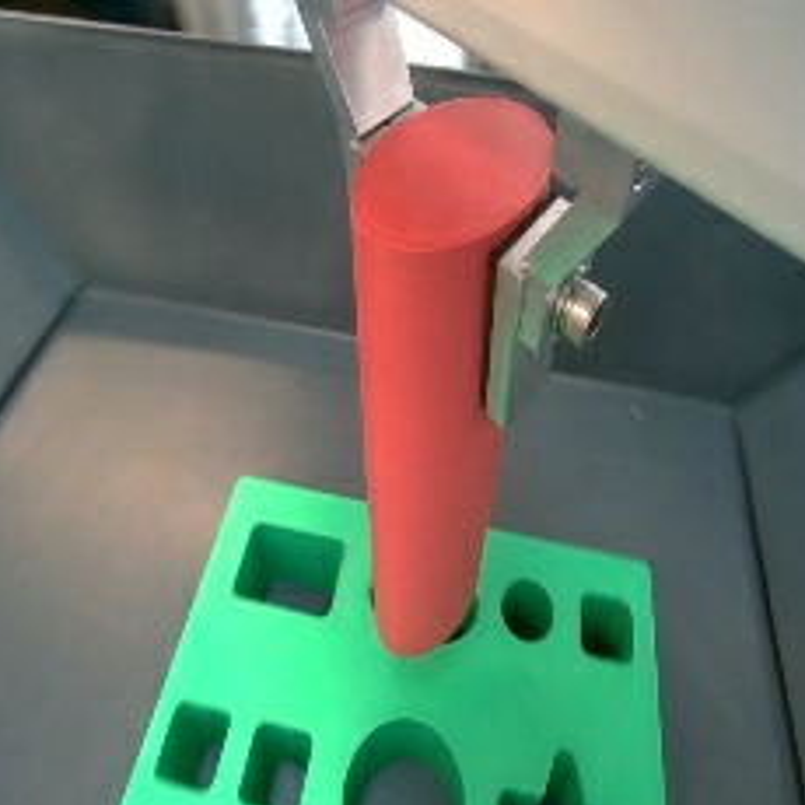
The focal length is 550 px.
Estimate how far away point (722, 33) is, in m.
0.064
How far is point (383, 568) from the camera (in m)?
0.184
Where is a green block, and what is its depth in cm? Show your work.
Position in the image: (554, 677)
Opposite edges: (166, 687), (656, 687)
Size in pixels = 656 - 166 = 490 px
Real size: about 23.2 cm
Distance = focal length * real size / size in pixels = 550 * 23.2 / 490 = 26.0 cm
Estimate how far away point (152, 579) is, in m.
0.335
